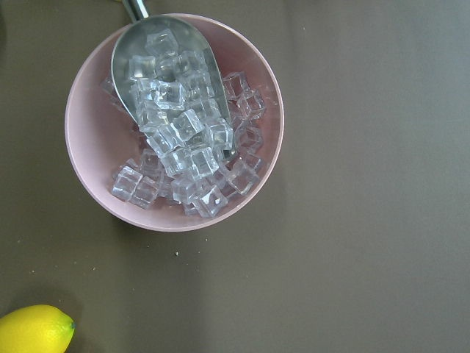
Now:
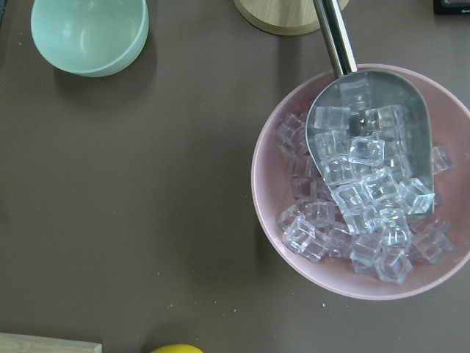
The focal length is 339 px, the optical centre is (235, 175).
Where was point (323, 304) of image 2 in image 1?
[176, 253]
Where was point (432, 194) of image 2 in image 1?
[230, 130]
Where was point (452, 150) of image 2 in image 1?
[263, 93]
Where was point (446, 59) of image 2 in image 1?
[278, 15]
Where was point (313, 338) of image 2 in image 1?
[169, 286]
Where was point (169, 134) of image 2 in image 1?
[21, 105]
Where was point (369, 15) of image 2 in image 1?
out of view
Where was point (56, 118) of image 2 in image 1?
out of view
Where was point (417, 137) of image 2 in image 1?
[218, 80]
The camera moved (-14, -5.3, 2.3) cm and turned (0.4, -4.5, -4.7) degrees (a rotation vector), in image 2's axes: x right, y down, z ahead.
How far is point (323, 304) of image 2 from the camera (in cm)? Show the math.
In image 1: (176, 253)
Lens distortion: small
With the camera's turn undone = (176, 253) rotated by (-0.4, 4.5, 4.7) degrees = (197, 251)
Parallax in x = 197 - 323 = -126 px
Pixels from centre = 197 - 235 = -38 px
Depth = (focal length * move right - pixels from centre * move ahead) / parallax = (339 * (-14) - (-38) * 2.3) / (-126) = (-4746 - (-87.4)) / (-126) = -4658.6 / (-126) = 37.0 cm
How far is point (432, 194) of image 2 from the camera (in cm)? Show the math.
In image 1: (230, 130)
Lens distortion: small
With the camera's turn undone = (230, 130) rotated by (-0.4, 4.5, 4.7) degrees = (260, 133)
Parallax in x = 260 - 432 = -172 px
Pixels from centre = 260 - 235 = 25 px
Depth = (focal length * move right - pixels from centre * move ahead) / parallax = (339 * (-14) - 25 * 2.3) / (-172) = (-4746 - 57.5) / (-172) = -4803.5 / (-172) = 27.9 cm
